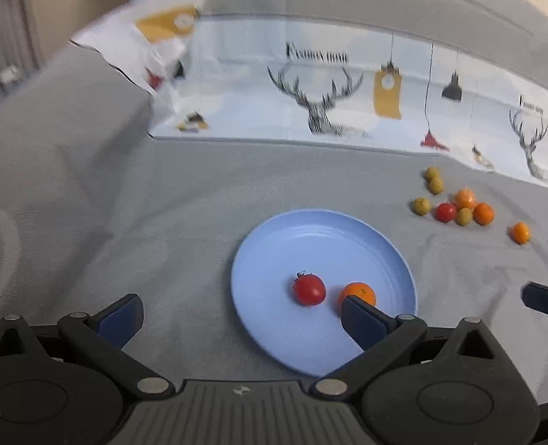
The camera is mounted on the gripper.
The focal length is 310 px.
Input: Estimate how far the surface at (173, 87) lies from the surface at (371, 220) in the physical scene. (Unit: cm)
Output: About 43.2 centimetres apart.
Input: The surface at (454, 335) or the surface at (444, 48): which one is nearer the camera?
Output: It's the surface at (454, 335).
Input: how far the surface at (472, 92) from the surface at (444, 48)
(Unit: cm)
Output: Straight line: 12.4 centimetres.
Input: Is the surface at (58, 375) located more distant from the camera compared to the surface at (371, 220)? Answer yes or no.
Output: No.
